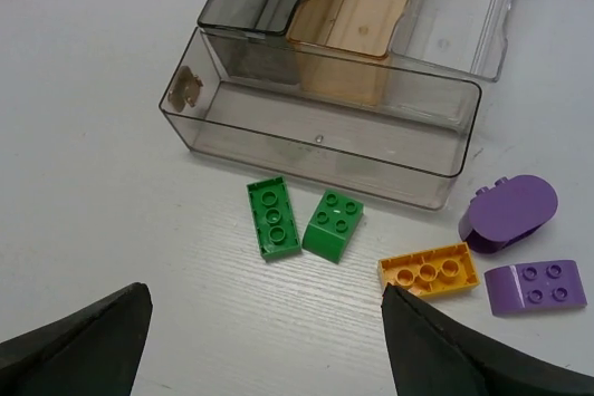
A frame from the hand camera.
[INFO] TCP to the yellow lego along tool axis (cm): 10.0
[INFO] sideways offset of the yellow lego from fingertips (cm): right: 11.3
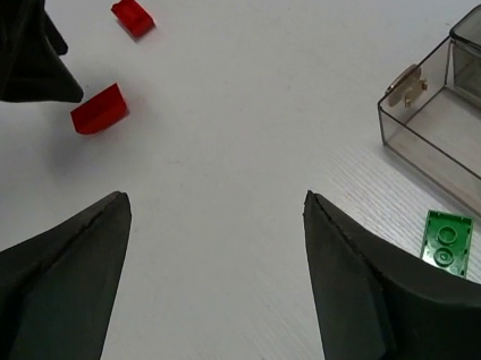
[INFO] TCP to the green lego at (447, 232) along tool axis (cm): 8.3
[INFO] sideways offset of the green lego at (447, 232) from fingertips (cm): right: 16.5
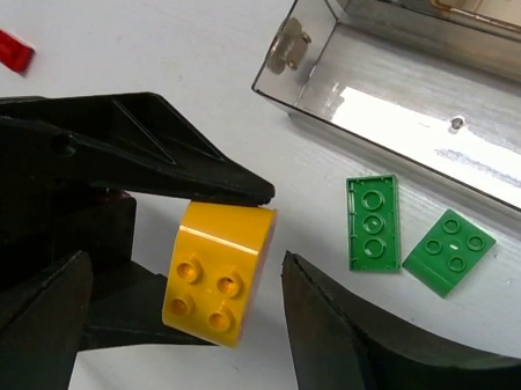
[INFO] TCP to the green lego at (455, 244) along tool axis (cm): 7.6
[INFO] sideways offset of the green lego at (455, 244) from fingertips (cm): right: 15.6
